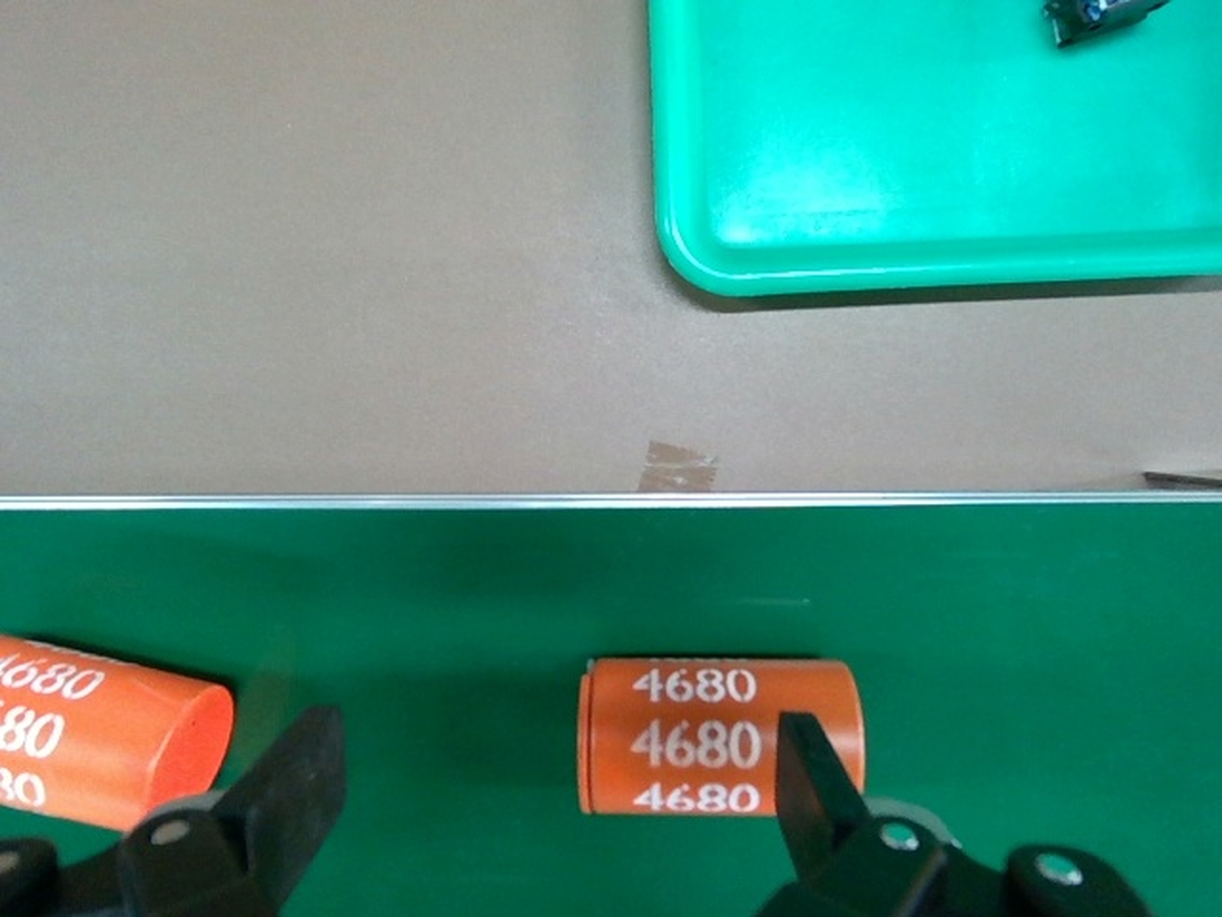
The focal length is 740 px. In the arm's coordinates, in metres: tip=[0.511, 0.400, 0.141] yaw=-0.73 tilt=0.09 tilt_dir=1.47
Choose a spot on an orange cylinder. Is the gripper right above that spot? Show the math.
Orange cylinder: pixel (107, 740)
Spot straight below the gripper: (593, 634)
Error right in the image: about -0.138 m
Error up in the image: about -0.021 m
Image right, in the arm's axes = (cos(yaw), sin(yaw)) = (cos(-0.73), sin(-0.73)) = (0.745, -0.667)
Image up, in the arm's axes = (-sin(yaw), cos(yaw)) = (0.667, 0.745)
Move = error right * image right + error up * image up = -0.138 * (0.745, -0.667) + (-0.021) * (0.667, 0.745) = (-0.117, 0.076) m
New position = tip + move = (0.511, 0.400) + (-0.117, 0.076) = (0.394, 0.476) m
Length of the move = sqrt((-0.117)^2 + 0.076^2) = 0.140 m
Lined up (within 0.02 m)? 0.140 >= 0.02, so no
